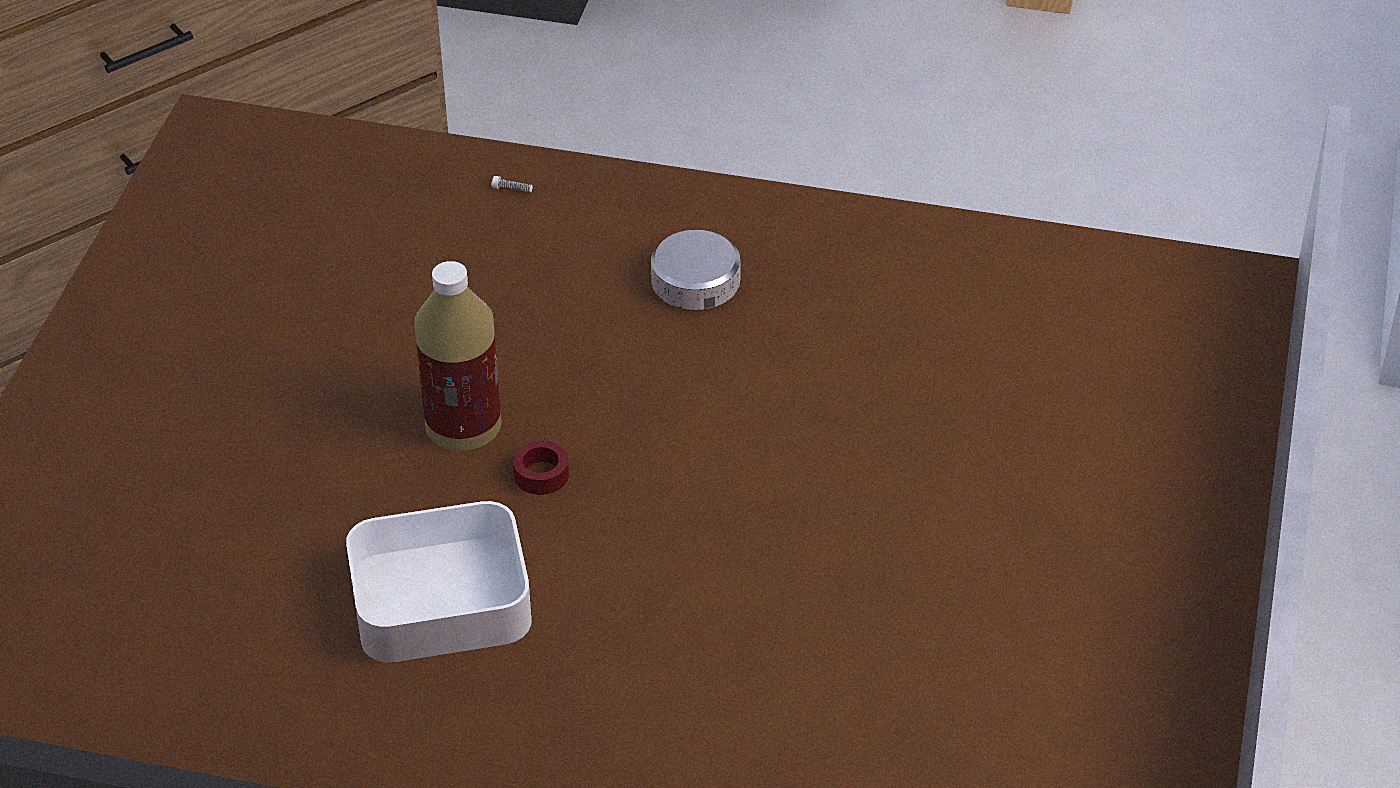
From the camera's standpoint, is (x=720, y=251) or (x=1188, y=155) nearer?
(x=720, y=251)

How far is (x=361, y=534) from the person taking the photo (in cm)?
233.5

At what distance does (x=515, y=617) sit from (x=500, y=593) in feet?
0.194

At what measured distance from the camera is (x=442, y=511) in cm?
234.1

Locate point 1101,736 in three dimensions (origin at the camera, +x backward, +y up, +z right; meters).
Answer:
(-2.218, -0.278, 0.326)

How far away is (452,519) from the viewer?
2.350 meters

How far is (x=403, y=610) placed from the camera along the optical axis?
2.315m

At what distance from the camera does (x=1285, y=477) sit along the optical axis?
2.198 meters

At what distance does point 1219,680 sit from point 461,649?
631 millimetres

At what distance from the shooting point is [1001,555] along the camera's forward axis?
2.360m

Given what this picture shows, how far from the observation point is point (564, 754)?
2.207 meters

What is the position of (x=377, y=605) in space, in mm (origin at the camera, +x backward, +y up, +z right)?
(-2319, -180, -274)

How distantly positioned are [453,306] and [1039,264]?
1.994 ft

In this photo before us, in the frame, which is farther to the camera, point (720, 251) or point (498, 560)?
point (720, 251)

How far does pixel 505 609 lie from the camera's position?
2261 millimetres

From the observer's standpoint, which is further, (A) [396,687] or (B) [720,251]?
(B) [720,251]

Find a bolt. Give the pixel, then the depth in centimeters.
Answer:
[510,184], 270.7 centimeters

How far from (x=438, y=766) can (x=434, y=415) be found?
1.205ft

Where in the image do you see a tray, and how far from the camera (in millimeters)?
(439,581), 2338 millimeters
